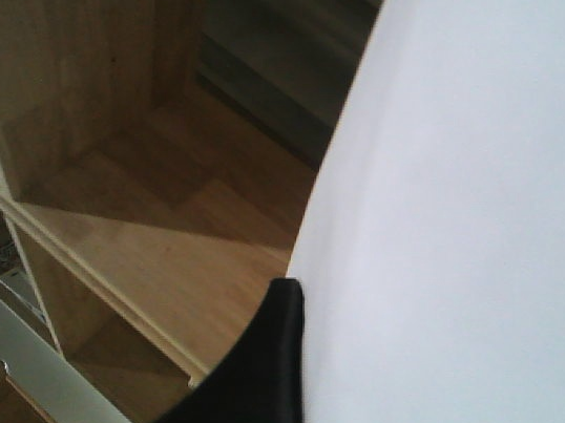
point 6,156 range from camera (millimetres): 524
camera depth of point 374,113 (millimetres): 83
more distant of point 89,120 / point 401,81: point 89,120
point 393,167 distance to camera (millimetres): 75
measured distance point 249,153 to point 374,113 (millimetres): 608
